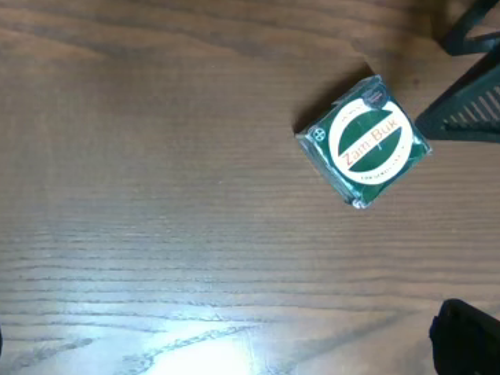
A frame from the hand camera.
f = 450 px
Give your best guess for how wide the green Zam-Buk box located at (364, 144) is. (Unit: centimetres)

About 6.4cm

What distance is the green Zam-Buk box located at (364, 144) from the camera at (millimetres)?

About 284mm

